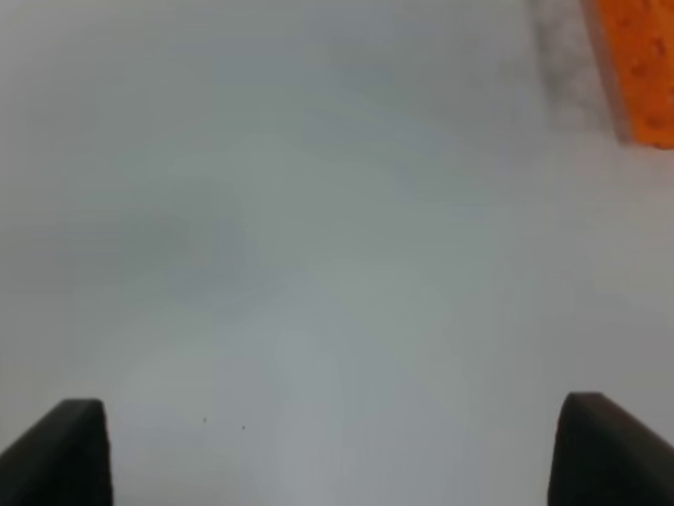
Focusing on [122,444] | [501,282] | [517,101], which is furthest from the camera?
[517,101]

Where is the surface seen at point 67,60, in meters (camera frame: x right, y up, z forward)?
(-0.144, 0.103, 0.456)

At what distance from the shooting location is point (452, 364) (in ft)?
1.26

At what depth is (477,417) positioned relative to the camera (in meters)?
0.37

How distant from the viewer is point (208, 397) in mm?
368

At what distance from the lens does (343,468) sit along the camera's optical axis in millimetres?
357

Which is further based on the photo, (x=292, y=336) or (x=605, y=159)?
(x=605, y=159)

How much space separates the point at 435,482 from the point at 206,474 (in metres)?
0.09

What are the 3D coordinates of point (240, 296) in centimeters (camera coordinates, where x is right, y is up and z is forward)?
(-4.5, -2.0, 39.3)

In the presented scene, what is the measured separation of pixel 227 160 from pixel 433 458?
177mm

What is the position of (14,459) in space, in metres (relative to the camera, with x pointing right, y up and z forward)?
(-0.037, -0.024, 0.100)

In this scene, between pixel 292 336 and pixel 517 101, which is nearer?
pixel 292 336

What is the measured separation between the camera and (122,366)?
372 millimetres

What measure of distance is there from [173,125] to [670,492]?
0.38 meters

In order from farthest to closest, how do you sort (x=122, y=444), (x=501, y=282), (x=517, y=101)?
(x=517, y=101)
(x=501, y=282)
(x=122, y=444)

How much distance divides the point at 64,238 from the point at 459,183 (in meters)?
0.20

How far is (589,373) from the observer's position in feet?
1.27

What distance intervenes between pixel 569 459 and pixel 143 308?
29.4 centimetres

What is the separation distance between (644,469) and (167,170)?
0.35 meters

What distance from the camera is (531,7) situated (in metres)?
0.50

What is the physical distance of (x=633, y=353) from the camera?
394 mm

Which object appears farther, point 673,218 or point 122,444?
point 673,218

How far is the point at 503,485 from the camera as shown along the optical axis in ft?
1.18
